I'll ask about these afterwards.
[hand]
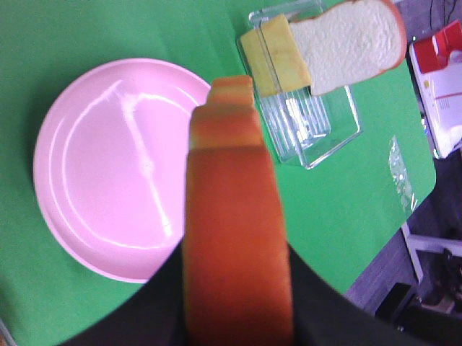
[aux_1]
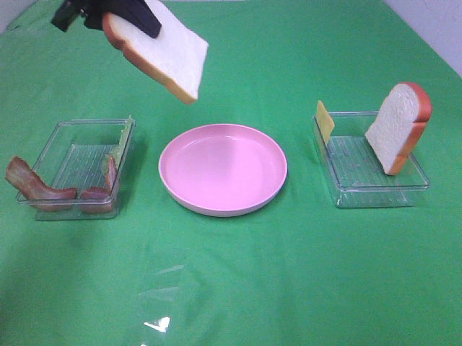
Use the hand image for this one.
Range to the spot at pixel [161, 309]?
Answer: 7.1 centimetres
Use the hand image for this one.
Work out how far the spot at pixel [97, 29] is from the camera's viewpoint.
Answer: 34.2 centimetres
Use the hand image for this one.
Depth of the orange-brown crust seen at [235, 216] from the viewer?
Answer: 6.5 centimetres
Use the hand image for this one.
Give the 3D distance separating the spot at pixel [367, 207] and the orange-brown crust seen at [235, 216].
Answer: 57.3 centimetres
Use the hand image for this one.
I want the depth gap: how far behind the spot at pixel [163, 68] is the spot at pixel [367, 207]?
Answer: 23.5 centimetres
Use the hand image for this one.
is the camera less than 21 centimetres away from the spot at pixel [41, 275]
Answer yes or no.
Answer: no
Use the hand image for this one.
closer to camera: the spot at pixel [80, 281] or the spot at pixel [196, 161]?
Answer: the spot at pixel [196, 161]
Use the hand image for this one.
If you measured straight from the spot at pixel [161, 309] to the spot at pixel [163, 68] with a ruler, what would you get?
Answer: 30.9 centimetres
